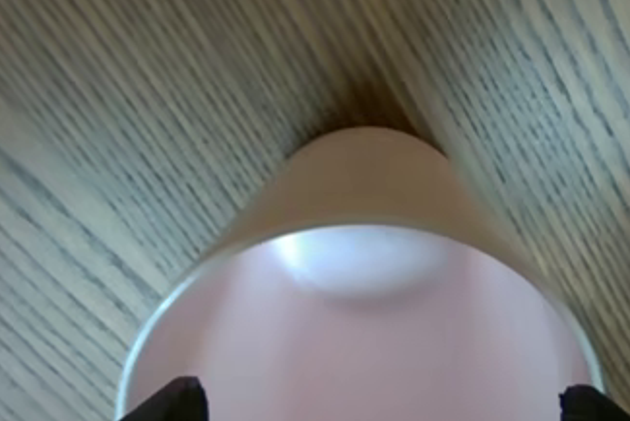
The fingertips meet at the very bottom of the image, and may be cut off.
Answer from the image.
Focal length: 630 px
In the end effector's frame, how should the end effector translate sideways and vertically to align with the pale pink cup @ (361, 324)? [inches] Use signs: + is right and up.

-0.3, -1.5

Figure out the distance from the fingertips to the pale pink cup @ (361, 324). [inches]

3.1

